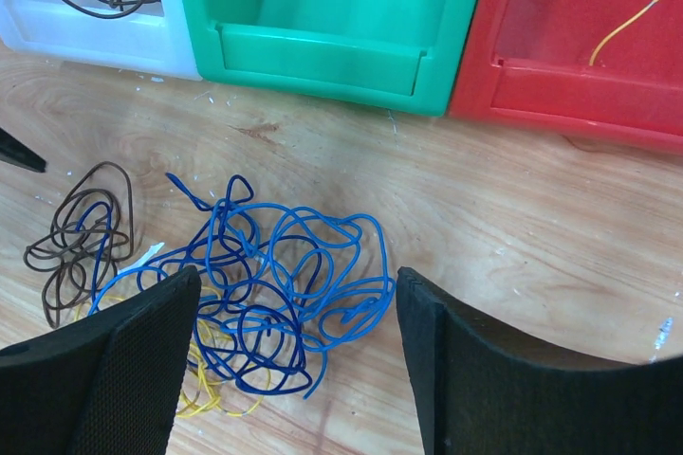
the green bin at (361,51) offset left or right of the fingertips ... right by 1.0 inches
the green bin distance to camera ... 6.8 inches
